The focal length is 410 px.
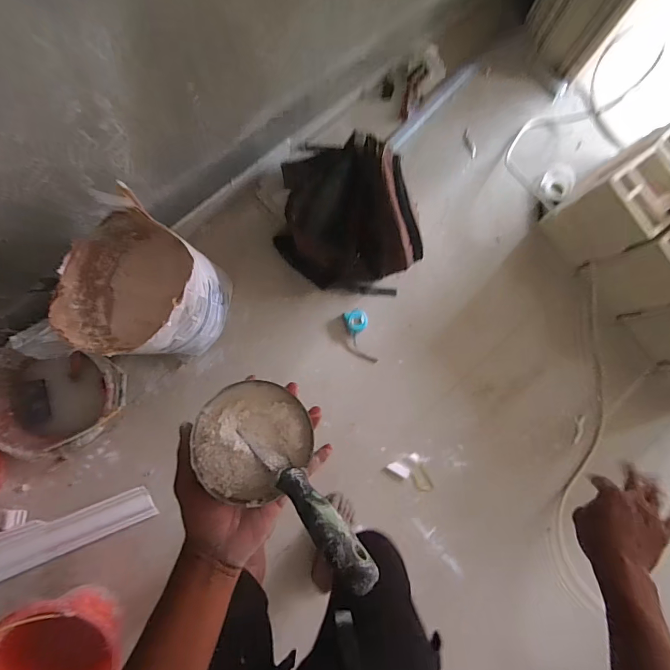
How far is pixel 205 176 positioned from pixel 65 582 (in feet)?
4.000

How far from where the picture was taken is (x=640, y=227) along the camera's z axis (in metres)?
1.142

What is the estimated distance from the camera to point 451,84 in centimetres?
136.6

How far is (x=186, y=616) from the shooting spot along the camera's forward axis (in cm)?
34.3

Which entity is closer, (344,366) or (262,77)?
(262,77)

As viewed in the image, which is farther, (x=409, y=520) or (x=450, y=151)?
(x=450, y=151)

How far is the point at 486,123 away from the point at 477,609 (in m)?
1.595

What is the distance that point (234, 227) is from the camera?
1.230 meters

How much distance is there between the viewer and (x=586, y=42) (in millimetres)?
1405

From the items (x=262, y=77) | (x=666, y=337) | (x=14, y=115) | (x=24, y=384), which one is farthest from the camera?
(x=666, y=337)

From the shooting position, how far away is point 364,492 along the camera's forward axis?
1.221m

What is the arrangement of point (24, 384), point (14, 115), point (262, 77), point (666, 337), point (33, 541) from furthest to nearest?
point (666, 337)
point (33, 541)
point (24, 384)
point (262, 77)
point (14, 115)

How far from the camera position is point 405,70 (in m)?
1.338

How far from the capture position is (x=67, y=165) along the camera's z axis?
0.668 m

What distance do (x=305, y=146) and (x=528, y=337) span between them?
102.3 cm

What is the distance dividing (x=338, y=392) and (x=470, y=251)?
61.3 cm

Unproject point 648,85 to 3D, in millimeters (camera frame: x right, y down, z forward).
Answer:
(1503, -1198, 1942)

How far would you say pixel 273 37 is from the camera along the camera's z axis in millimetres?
784

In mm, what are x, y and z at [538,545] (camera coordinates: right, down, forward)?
(626, 647, 1245)

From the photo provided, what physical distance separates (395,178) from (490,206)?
592 mm

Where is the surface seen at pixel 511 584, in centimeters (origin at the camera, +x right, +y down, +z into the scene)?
(54.3, 76.6, 124.4)

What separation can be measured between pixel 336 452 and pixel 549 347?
860 millimetres
